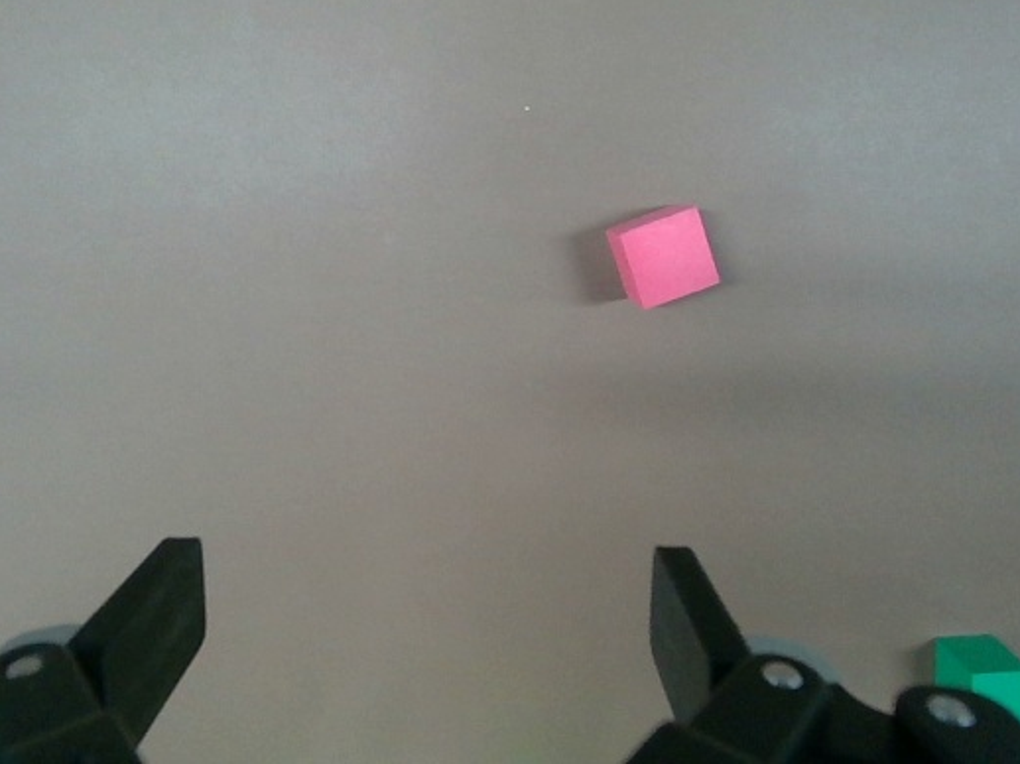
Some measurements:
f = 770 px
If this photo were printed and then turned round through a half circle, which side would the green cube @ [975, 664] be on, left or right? Left
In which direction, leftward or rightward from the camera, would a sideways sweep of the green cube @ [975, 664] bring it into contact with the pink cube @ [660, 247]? Leftward
